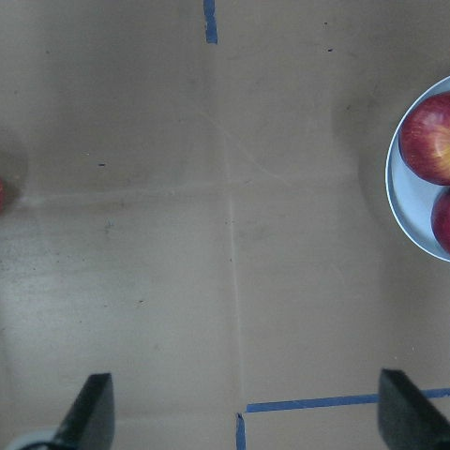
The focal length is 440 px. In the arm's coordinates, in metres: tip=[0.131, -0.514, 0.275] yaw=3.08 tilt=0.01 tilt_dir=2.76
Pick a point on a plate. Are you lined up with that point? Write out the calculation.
Plate: pixel (412, 196)
Where the gripper would land: (222, 254)
Gap right in the picture ≈ 0.183 m
Gap up in the picture ≈ 0.054 m
Picture right, in the arm's axes = (cos(yaw), sin(yaw)) = (cos(3.08), sin(3.08)) = (-0.998, 0.062)
Picture up, in the arm's axes = (-sin(yaw), cos(yaw)) = (-0.062, -0.998)
Move = gap right × picture right + gap up × picture up = 0.183 × (-0.998, 0.062) + 0.054 × (-0.062, -0.998) = (-0.186, -0.043) m
Target = tip + move = (0.131, -0.514) + (-0.186, -0.043) = (-0.055, -0.557) m
Distance to move = √((-0.186)² + (-0.043)²) = 0.191 m
Lined up (within 0.02 m)? 0.191 ≥ 0.02, so no
